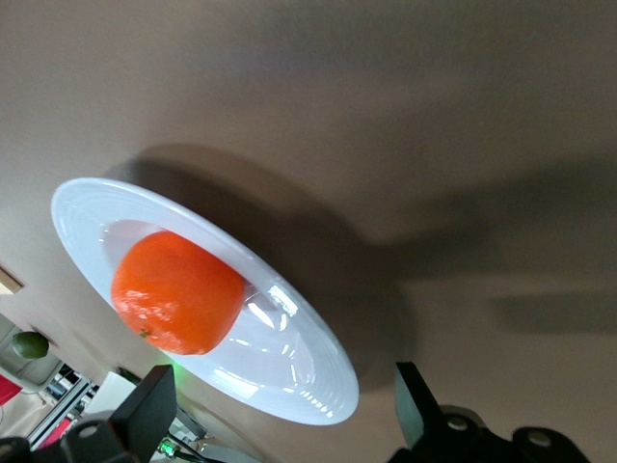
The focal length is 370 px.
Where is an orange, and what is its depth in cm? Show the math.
Position in the image: (178, 296)
Opposite edges: (123, 260), (228, 331)
Apparent size = √((228 − 123)² + (331 − 260)²) = 127 px
Real size ≈ 7.1 cm
Distance from the camera = focal length × real size / apparent size = 370 × 7.1 / 127 = 20.7 cm
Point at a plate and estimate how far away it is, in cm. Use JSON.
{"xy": [280, 362], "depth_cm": 26.3}
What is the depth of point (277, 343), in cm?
25.3
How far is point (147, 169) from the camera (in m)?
0.213
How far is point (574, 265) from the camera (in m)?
0.126
